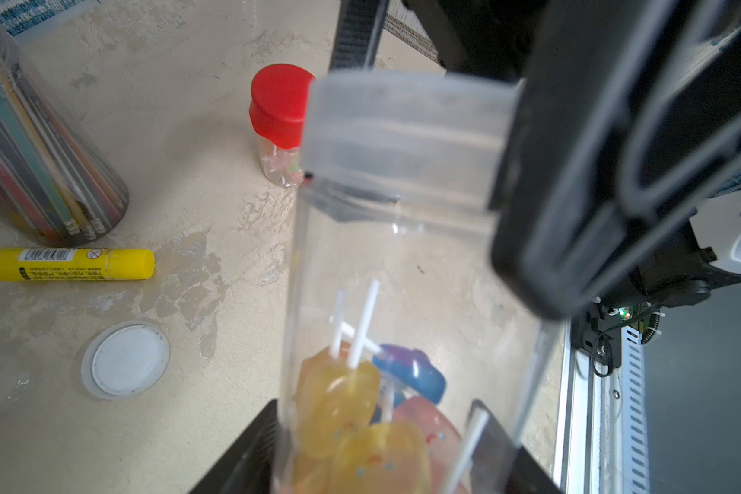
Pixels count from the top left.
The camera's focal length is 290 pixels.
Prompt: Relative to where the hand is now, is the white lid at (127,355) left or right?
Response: Left.

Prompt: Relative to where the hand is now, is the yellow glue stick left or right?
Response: Left.

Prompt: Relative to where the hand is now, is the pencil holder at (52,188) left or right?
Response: Left.

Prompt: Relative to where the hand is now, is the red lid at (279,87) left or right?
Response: Left.

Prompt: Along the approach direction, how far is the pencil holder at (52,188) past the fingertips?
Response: Around 5.4 inches.

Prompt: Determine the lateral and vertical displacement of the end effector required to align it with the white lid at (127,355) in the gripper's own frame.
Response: Left: 8.0 inches and down: 3.5 inches.

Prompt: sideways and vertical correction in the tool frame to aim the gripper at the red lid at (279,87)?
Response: Left: 3.5 inches and up: 3.7 inches.

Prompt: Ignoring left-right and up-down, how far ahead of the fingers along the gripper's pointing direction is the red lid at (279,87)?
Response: Around 8.9 inches.

